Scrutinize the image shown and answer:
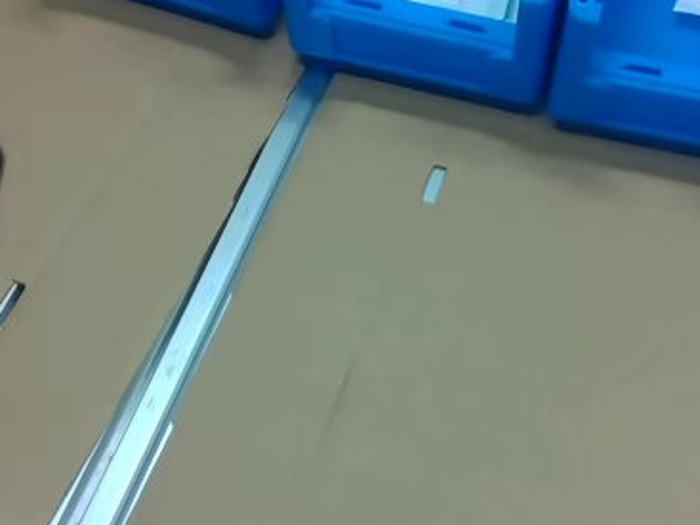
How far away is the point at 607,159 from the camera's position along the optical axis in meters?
0.672

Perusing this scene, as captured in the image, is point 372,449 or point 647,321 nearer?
point 372,449

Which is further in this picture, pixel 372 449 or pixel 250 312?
pixel 250 312

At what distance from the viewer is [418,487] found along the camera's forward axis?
551 mm

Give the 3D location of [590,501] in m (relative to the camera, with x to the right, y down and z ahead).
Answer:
(0.112, 0.112, 0.547)

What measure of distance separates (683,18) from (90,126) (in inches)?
13.99

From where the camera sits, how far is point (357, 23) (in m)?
0.660

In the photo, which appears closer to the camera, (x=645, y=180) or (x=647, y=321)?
(x=647, y=321)

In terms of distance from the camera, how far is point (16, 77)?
0.704 metres

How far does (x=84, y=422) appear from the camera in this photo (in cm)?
57.0

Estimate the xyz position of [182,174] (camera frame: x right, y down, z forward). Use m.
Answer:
(-0.094, -0.049, 0.663)

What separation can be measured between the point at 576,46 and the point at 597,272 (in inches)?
4.64

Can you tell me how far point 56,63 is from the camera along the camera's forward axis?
0.711 m

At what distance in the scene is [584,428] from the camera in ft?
1.871

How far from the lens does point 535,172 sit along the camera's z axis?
66.6 centimetres

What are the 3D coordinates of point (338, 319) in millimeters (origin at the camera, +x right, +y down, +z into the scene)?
(-6, 30, 606)

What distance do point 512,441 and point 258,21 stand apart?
30.1 cm

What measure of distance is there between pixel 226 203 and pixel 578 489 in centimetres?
24.6

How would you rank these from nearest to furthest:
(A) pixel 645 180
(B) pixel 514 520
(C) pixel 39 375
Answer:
(B) pixel 514 520 < (C) pixel 39 375 < (A) pixel 645 180

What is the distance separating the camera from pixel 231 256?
0.630 m

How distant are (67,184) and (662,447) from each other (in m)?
0.347

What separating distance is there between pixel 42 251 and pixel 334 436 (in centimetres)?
19.1

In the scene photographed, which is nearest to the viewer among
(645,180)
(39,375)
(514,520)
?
(514,520)
